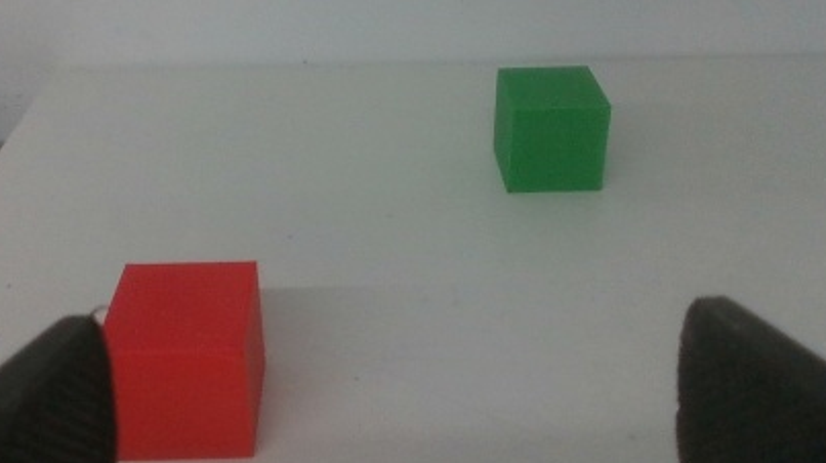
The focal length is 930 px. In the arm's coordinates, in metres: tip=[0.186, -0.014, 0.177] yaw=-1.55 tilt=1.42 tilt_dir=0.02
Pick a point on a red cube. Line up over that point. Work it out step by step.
Red cube: pixel (185, 355)
Going straight down, the gripper lands: below the image
Error right in the image ≈ -0.062 m
Error up in the image ≈ 0.152 m
Image right, in the arm's axes = (cos(yaw), sin(yaw)) = (cos(-1.55), sin(-1.55)) = (0.021, -1.000)
Image up, in the arm's axes = (-sin(yaw), cos(yaw)) = (1.000, 0.021)
Move = error right × image right + error up × image up = -0.062 × (0.021, -1.000) + 0.152 × (1.000, 0.021) = (0.151, 0.065) m
Goal = tip + move = (0.186, -0.014) + (0.151, 0.065) = (0.337, 0.051) m
Length of the move = √(0.151² + 0.065²) = 0.164 m
Lined up before moving (within 0.02 m)? 0.164 ≥ 0.02, so no
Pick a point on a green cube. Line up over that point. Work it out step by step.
Green cube: pixel (550, 128)
Going straight down, the gripper lands: below the image
Error right in the image ≈ 0.098 m
Error up in the image ≈ 0.338 m
Image right, in the arm's axes = (cos(yaw), sin(yaw)) = (cos(-1.55), sin(-1.55)) = (0.021, -1.000)
Image up, in the arm's axes = (-sin(yaw), cos(yaw)) = (1.000, 0.021)
Move = error right × image right + error up × image up = 0.098 × (0.021, -1.000) + 0.338 × (1.000, 0.021) = (0.340, -0.091) m
Goal = tip + move = (0.186, -0.014) + (0.340, -0.091) = (0.526, -0.105) m
Length of the move = √(0.340² + (-0.091)²) = 0.352 m
Lined up before moving (within 0.02 m)? 0.352 ≥ 0.02, so no
